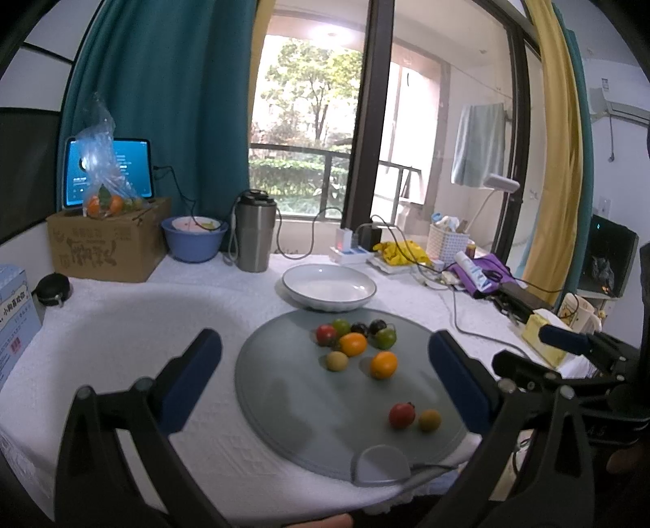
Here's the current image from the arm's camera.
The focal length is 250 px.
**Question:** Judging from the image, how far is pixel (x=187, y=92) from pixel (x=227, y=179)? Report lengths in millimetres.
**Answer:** 272 millimetres

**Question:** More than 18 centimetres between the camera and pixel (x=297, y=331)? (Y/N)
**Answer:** Y

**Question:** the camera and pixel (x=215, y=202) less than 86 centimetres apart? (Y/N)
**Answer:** Y

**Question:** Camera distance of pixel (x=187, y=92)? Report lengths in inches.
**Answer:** 17.7 inches

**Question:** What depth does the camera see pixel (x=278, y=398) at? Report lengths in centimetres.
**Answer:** 23.8 centimetres

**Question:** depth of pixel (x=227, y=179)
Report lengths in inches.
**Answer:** 20.9 inches

